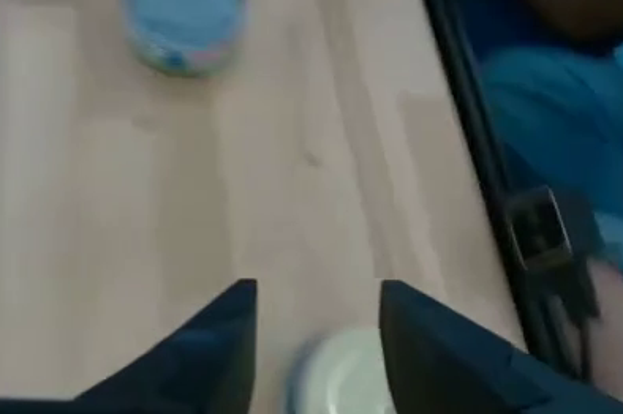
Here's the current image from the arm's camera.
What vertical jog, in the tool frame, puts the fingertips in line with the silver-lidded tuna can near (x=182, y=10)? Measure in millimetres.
The up/down offset of the silver-lidded tuna can near (x=182, y=10) from the tool axis, in the gripper frame, is 67 mm up.
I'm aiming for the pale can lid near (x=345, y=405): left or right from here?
Right, no doubt.
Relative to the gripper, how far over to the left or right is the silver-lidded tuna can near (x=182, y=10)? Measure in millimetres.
For the silver-lidded tuna can near (x=182, y=10): 67 mm left.
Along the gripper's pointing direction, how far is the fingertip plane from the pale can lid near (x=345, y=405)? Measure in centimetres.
About 10.5 cm.
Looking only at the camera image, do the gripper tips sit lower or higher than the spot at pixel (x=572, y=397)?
The gripper tips are higher in the camera image.
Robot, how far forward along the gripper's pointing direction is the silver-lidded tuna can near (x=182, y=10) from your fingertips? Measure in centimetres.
Around 28.5 cm to go.
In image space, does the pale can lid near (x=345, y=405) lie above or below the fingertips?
In the frame, the pale can lid near (x=345, y=405) is below the fingertips.
